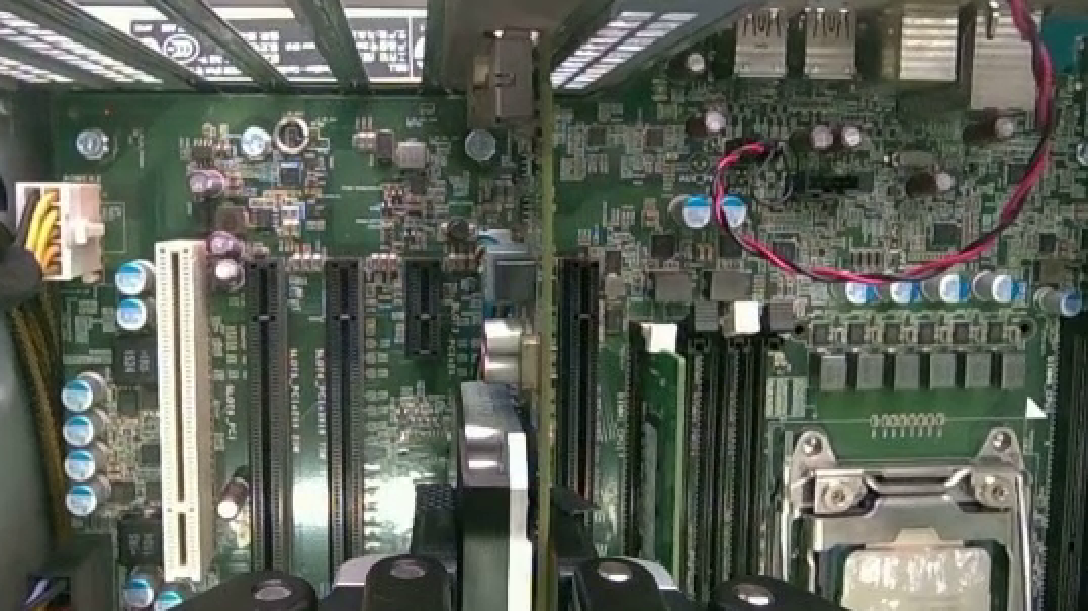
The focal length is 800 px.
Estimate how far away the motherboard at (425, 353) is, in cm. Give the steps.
Physical size ≈ 27.6 cm
Endpoints: (65, 353), (1066, 353)
Size in pixels = 1066 − 65 = 1001 px
Depth = focal length × physical size ÷ size in pixels = 800 × 27.6 ÷ 1001 = 22.1 cm
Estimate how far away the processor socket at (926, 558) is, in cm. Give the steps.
Physical size ≈ 7.1 cm
Endpoints: (785, 558), (1032, 558)
Size in pixels = 1032 − 785 = 247 px
Depth = focal length × physical size ÷ size in pixels = 800 × 7.1 ÷ 247 = 23.0 cm
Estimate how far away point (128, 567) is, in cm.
20.9
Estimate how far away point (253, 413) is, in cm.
21.1
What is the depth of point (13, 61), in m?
0.16
